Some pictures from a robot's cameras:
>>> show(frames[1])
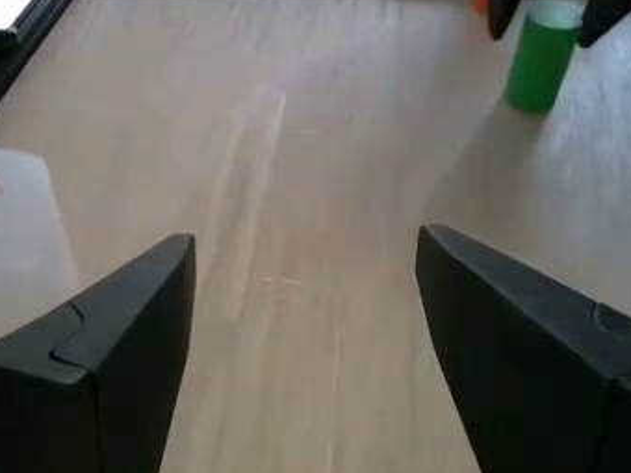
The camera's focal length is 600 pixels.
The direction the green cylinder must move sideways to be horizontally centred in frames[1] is left.
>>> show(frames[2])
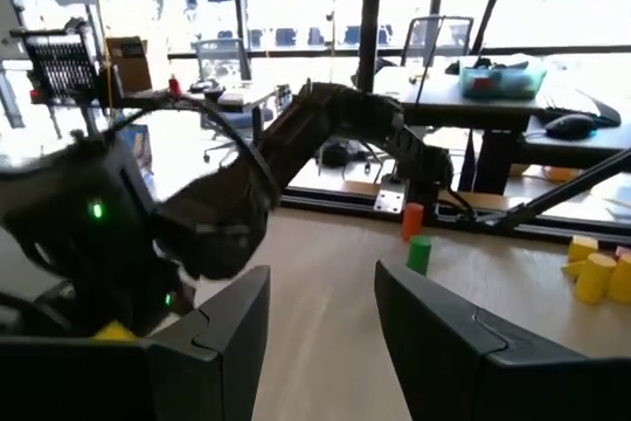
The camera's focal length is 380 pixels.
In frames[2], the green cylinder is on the right.
